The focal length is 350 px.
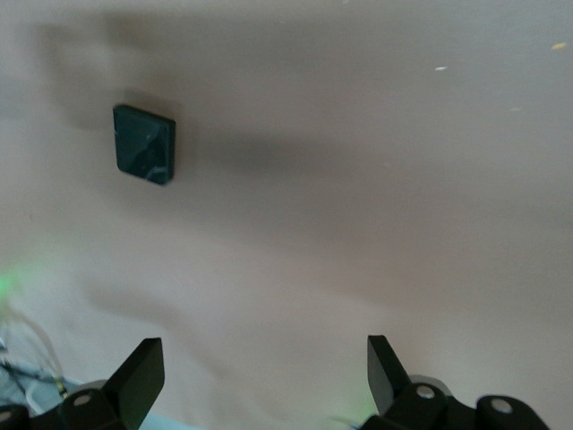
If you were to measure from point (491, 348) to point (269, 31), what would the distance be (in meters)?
0.44

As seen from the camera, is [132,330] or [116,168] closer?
[116,168]

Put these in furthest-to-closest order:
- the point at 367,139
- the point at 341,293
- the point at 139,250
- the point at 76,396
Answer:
the point at 139,250 → the point at 341,293 → the point at 367,139 → the point at 76,396

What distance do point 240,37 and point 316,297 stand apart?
1.061ft

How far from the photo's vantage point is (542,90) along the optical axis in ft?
0.91

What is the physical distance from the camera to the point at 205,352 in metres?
0.61

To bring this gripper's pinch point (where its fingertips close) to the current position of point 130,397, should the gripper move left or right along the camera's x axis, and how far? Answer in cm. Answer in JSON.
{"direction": "left", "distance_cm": 4.4}

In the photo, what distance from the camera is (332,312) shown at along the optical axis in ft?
1.55

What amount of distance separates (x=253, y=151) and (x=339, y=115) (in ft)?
0.34

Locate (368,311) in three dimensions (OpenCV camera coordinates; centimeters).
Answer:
(10.4, 12.4, 45.2)

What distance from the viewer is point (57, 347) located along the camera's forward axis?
2.570 ft

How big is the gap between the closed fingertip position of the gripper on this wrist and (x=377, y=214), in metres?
0.25

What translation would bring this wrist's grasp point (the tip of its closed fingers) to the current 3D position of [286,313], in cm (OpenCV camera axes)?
(0.7, 7.9, 33.5)

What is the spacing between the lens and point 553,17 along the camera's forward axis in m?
0.25

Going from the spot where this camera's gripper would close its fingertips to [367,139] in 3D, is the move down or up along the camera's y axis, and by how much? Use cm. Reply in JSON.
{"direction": "up", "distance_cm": 13.5}

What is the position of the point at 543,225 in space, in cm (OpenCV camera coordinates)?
(24.4, 0.9, 33.0)

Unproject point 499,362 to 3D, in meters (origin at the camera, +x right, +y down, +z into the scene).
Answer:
(0.264, 0.183, 0.431)

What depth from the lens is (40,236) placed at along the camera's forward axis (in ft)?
1.91

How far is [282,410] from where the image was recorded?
64.1 cm

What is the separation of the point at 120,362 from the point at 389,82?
752mm

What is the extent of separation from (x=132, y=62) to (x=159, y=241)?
0.24m

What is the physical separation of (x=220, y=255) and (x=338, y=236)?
6.78 inches

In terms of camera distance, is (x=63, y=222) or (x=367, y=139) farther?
(x=63, y=222)

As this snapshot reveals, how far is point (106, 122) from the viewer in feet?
1.37

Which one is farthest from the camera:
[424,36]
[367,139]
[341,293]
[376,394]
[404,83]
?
[341,293]

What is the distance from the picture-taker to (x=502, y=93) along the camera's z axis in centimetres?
28.5

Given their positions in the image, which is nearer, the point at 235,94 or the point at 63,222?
the point at 235,94
